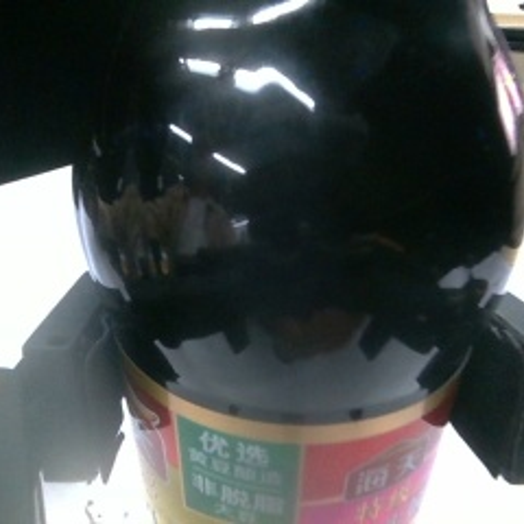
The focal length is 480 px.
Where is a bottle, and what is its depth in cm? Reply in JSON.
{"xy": [304, 169], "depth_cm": 4.6}
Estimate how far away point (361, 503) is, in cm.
7.1
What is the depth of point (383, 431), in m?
0.064
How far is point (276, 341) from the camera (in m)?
0.053
